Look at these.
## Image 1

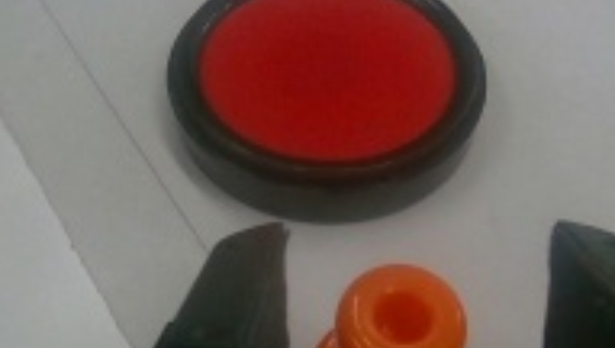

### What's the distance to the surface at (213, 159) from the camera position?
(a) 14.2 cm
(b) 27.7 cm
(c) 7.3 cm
(a)

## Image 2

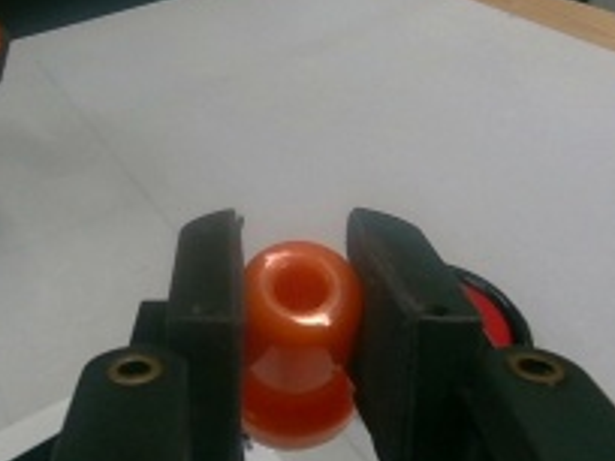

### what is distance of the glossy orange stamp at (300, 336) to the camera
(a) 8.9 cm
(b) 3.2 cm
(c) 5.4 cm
(a)

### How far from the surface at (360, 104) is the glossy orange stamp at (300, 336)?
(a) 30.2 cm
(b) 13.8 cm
(a)

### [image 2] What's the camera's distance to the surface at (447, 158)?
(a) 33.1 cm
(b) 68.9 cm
(a)

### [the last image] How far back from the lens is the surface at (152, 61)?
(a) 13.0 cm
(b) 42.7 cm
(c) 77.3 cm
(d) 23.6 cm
(b)

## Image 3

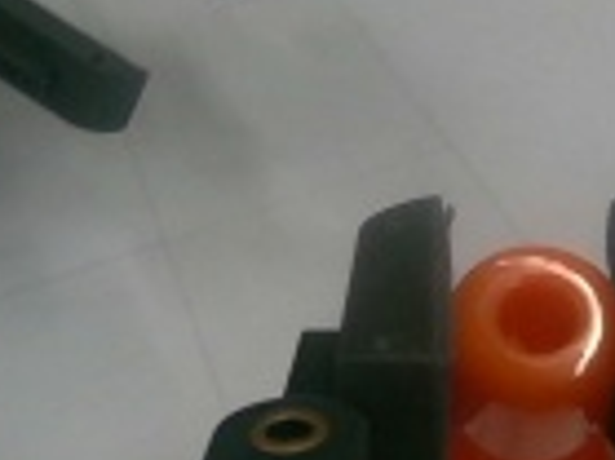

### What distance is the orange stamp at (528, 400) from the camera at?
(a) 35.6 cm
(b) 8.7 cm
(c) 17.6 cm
(b)

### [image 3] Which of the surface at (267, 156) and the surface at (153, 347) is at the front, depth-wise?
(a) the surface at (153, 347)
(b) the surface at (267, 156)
(a)

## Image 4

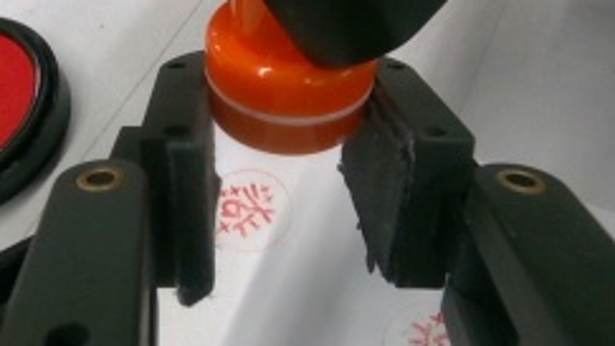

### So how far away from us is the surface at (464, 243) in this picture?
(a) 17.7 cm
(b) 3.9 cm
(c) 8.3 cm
(c)

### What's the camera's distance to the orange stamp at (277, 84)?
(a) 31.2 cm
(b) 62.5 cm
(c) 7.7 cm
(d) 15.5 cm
(c)

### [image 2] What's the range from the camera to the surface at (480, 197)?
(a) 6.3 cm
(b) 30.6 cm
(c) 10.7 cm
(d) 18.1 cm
(b)

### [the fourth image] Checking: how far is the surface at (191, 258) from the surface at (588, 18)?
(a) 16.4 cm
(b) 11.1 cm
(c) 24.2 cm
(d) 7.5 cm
(a)

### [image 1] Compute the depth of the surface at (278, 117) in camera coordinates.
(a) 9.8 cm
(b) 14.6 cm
(b)

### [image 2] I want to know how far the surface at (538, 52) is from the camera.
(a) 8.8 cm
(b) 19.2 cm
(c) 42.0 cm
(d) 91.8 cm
(c)

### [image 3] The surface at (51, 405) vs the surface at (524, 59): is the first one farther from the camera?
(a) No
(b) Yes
(a)

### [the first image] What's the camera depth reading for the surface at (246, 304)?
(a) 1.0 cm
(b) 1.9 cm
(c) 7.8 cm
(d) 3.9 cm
(c)

